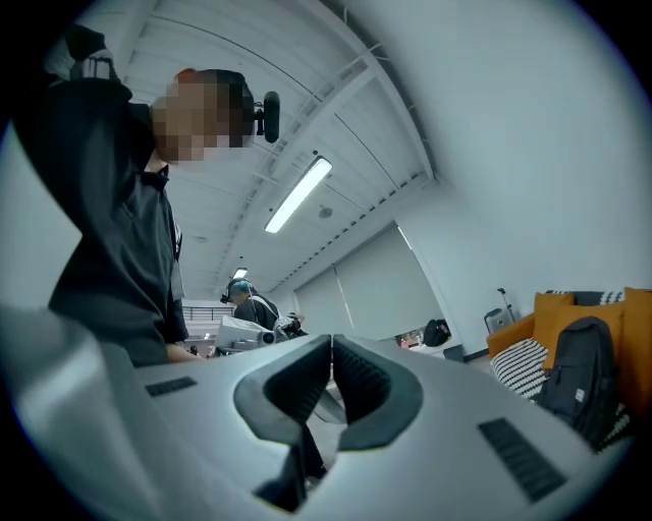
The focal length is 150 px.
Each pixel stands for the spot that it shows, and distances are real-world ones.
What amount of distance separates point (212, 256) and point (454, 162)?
12.558 ft

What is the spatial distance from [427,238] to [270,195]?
2.210m

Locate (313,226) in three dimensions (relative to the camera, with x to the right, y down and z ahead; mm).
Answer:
(-309, -543, 2616)

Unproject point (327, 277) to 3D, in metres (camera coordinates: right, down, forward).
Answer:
(-0.083, 0.454, 3.522)

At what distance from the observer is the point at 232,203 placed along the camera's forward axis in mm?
1665

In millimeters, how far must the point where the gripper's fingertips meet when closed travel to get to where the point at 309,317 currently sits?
4003

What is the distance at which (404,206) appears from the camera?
7.737 ft

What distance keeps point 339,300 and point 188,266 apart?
312.9 cm

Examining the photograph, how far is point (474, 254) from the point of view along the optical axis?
1573 millimetres

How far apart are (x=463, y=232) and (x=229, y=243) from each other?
3.530 meters

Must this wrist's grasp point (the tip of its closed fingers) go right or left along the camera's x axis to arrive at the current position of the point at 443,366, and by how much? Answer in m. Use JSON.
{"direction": "right", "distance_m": 0.061}

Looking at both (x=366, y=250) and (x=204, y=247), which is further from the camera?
(x=366, y=250)

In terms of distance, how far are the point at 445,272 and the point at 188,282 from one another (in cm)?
495.2

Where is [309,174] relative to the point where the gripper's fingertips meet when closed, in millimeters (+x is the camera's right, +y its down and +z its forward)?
(-202, -848, 1247)

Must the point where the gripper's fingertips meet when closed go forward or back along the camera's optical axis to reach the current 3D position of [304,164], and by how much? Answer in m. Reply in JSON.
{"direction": "forward", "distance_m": 1.467}

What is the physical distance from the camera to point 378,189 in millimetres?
2255

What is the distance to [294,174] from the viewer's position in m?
1.652

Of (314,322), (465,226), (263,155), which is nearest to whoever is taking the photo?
(263,155)

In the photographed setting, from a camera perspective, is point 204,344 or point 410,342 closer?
point 410,342

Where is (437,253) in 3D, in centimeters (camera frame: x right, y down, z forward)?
(151.1, -5.4, 193.3)

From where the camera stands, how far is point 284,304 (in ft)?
13.717

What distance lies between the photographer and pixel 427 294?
2.058m

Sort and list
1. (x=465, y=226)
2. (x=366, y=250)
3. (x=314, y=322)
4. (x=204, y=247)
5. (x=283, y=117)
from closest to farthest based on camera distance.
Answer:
1. (x=283, y=117)
2. (x=465, y=226)
3. (x=204, y=247)
4. (x=366, y=250)
5. (x=314, y=322)

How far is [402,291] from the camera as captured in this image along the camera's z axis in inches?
91.70

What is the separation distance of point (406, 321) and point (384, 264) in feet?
3.374

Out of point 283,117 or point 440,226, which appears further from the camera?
point 440,226

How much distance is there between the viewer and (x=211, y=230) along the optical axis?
6.201 feet
